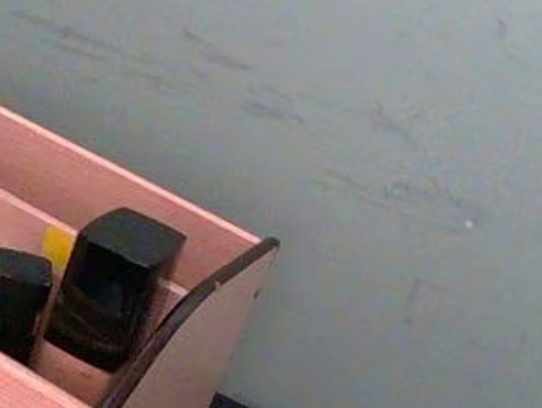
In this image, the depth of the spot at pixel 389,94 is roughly 15.1 in.
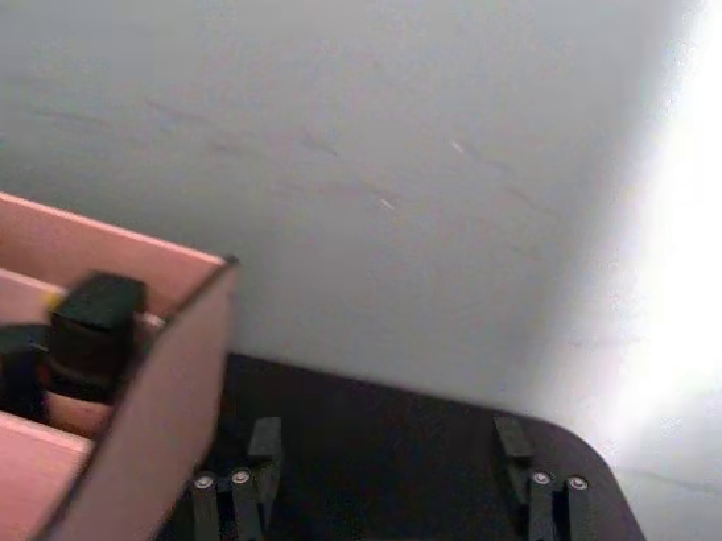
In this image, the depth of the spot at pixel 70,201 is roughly 15.2 in.
